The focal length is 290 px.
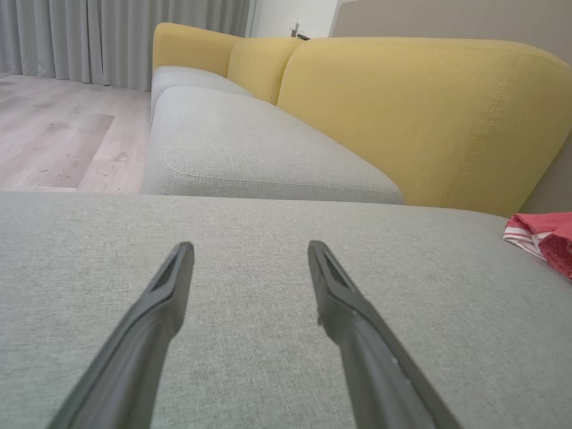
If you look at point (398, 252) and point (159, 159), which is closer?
point (398, 252)

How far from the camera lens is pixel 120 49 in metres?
2.783

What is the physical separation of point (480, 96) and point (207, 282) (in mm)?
688

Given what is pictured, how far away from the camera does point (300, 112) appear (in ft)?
4.258

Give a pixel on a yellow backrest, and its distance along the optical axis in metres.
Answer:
(422, 113), 0.741 metres

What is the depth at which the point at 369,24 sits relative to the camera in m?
1.399

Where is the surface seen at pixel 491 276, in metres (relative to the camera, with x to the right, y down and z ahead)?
(0.198, 0.061, 0.299)

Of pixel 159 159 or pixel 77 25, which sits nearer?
pixel 159 159

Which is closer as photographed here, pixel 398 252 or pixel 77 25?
pixel 398 252

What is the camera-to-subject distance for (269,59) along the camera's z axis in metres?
1.637

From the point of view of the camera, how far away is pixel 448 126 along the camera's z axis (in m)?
0.682

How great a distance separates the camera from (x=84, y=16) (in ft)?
8.352

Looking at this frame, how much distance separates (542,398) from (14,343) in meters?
0.296

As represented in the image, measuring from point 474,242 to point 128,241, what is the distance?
38.9cm

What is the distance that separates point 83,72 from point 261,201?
3.433m

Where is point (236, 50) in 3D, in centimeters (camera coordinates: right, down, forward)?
(-38.9, -127.5, 226.7)

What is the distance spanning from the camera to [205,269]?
0.663ft

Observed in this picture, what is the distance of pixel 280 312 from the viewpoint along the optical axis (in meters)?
0.183
